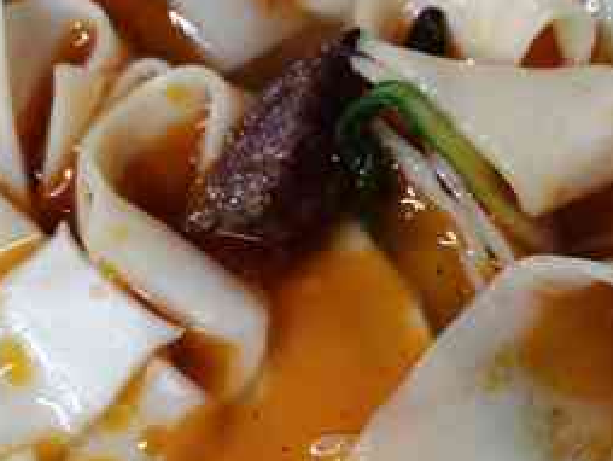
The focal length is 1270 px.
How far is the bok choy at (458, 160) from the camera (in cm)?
18.7
